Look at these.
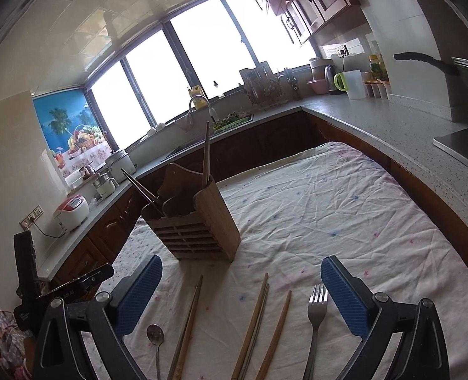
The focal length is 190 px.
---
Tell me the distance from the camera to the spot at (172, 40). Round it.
Roughly 5ft.
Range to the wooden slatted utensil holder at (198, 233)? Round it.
It's about 1ft away.
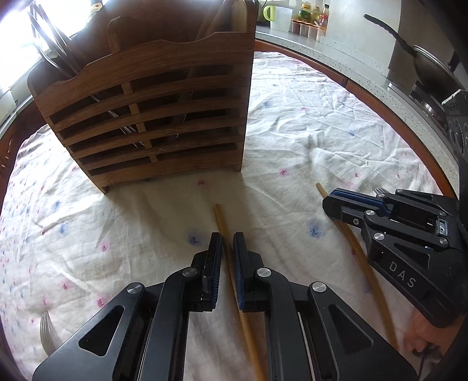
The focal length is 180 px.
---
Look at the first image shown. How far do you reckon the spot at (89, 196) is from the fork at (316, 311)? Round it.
Roughly 7ft in a straight line.
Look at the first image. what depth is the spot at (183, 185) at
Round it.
The spot at (183, 185) sits about 1ft away.
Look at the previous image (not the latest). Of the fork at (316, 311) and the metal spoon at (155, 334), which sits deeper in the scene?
The metal spoon sits farther back.
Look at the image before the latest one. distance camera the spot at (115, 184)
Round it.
Approximately 5ft.
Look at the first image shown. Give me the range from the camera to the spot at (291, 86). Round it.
Looks like 5ft.
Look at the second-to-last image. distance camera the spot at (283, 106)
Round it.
Around 4ft.
